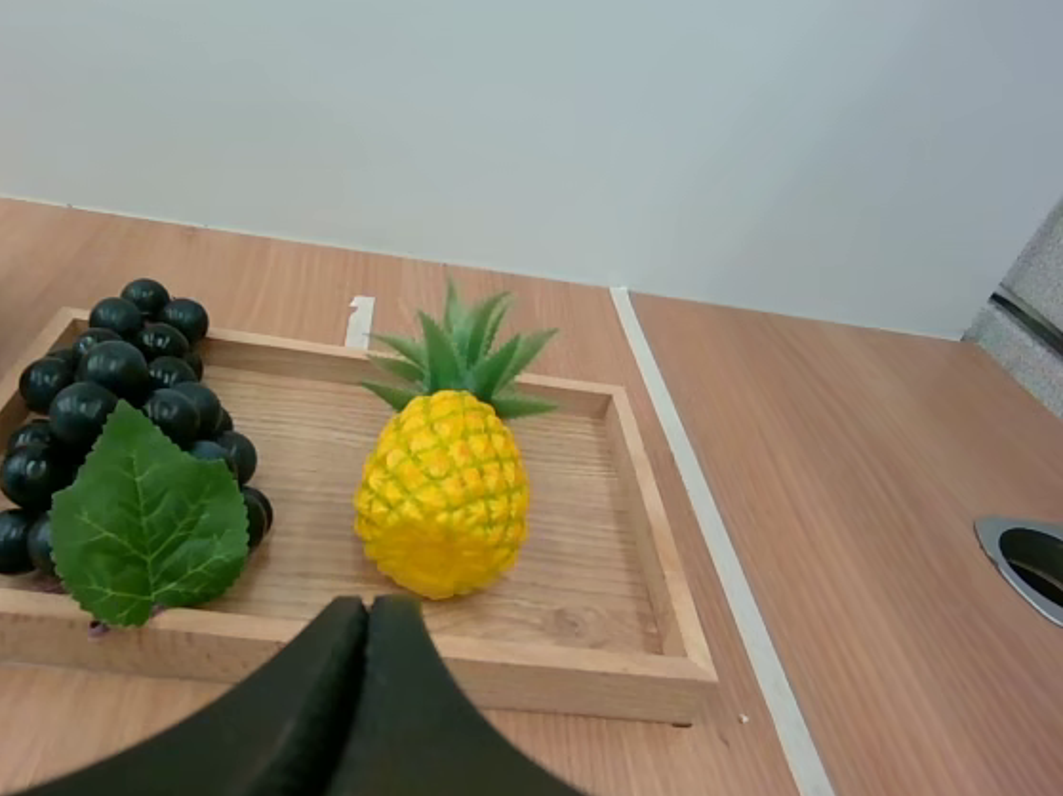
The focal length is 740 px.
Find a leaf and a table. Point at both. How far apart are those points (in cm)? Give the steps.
Leaf: at (151, 518), depth ≈ 21.0 cm
Table: at (873, 457), depth ≈ 38.9 cm
Gap in the image plane ≈ 30.8 cm
Depth gap = 38.9 - 21.0 = 17.9 cm
Total distance = √(gap in the image plane² + depth gap²) = √(30.8² + 17.9²) = 35.6 cm
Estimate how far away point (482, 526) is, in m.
0.223
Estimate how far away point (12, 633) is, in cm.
21.4
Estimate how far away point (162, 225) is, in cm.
45.6
